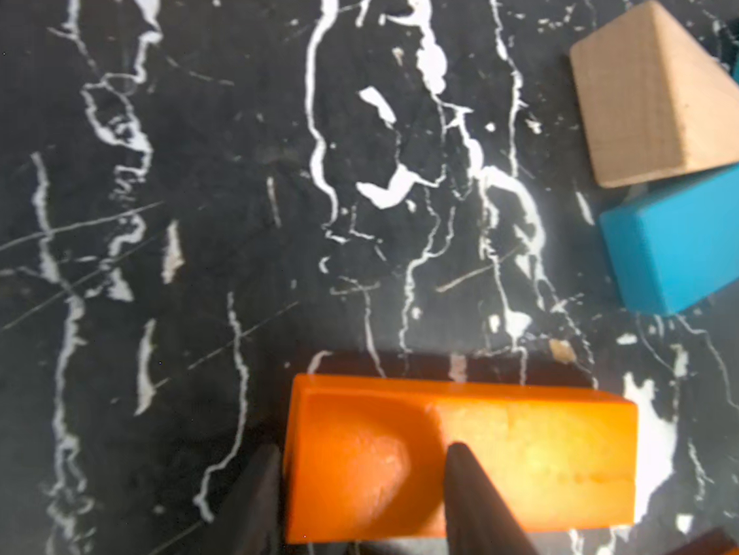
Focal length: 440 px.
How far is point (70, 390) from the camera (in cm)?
9.2
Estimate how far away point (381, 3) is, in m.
0.117
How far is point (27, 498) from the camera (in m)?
0.088
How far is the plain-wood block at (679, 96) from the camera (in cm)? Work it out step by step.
True size ≈ 3.9 cm
Opposite edges: (658, 3), (696, 171)
Size in pixels = √((696 - 658)² + (171 - 3)²) = 172 px
Distance from the camera = focal length · true size / size in pixels = 440 · 3.9 / 172 = 10.0 cm
